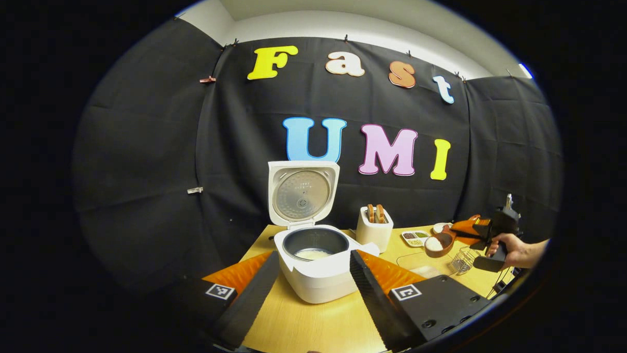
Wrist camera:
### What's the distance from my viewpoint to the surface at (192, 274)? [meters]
The camera is 0.594 meters from the surface at (192, 274).

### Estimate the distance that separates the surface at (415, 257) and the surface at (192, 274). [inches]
Around 45.7 inches, point to point.

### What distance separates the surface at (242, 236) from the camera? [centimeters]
The depth is 88.0 centimeters.

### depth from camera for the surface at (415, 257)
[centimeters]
Somewhere near 51.6 centimeters.

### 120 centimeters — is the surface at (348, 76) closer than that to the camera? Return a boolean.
true

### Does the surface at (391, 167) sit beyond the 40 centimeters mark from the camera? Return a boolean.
true

